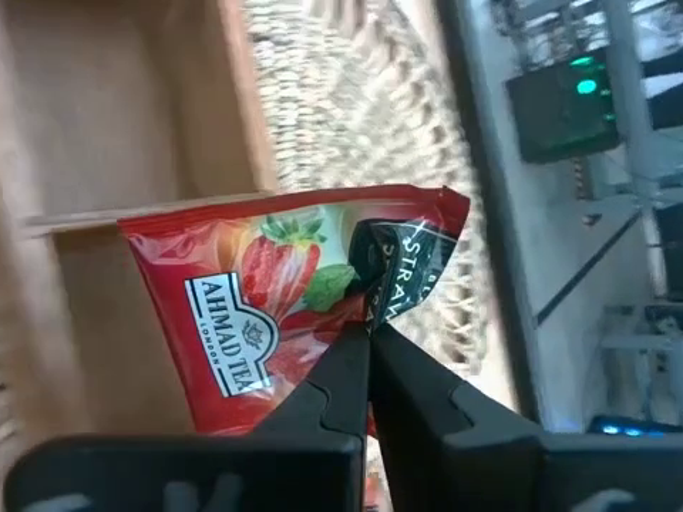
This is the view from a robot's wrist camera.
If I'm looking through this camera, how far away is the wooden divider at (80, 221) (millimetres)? approximately 106 mm
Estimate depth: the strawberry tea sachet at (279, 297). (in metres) approximately 0.105 m
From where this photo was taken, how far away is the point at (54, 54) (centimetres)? approximately 14.3 cm
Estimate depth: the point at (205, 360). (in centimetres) approximately 10.5 cm
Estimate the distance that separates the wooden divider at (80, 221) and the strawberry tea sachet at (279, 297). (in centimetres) approximately 5.1 cm
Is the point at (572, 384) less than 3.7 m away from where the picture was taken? yep
